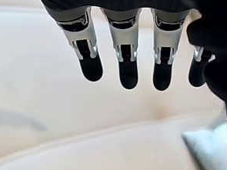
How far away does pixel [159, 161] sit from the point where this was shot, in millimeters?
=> Depth: 364 mm.
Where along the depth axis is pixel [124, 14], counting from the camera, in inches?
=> I'd say 6 in.
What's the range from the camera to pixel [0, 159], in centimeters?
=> It's about 28 cm away.
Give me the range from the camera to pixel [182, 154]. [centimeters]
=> Looks like 40 cm.
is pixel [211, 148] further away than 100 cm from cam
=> No
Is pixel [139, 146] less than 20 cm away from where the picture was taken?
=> No
